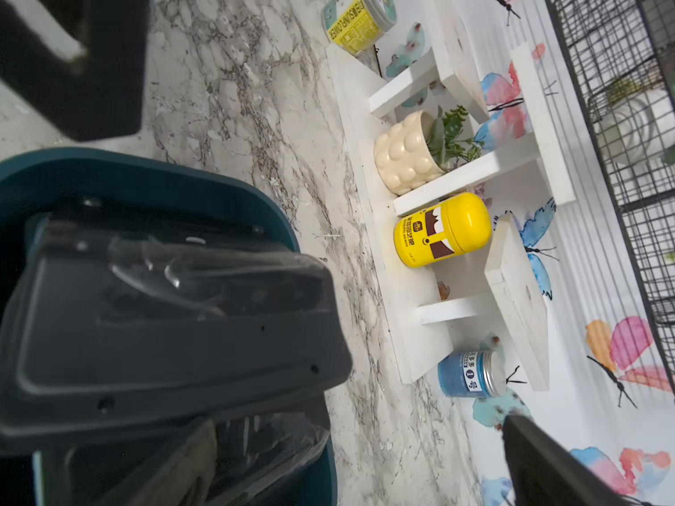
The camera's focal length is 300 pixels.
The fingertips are 16.8 cm off the table.
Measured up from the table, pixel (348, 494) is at 0.0 cm.
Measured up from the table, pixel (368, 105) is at 1.6 cm.
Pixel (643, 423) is 22.7 cm above the table.
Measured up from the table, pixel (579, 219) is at 22.4 cm.
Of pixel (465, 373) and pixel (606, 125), pixel (606, 125) is higher.
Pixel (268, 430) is 10.1 cm above the table.
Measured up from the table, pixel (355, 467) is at 0.0 cm.
